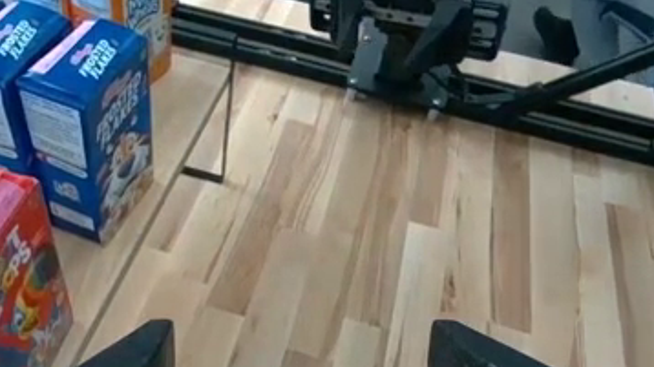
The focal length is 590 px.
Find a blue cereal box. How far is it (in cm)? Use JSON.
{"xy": [88, 83], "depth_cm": 31.4}
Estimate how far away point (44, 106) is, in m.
0.317
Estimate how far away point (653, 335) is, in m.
0.579
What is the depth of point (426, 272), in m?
0.601
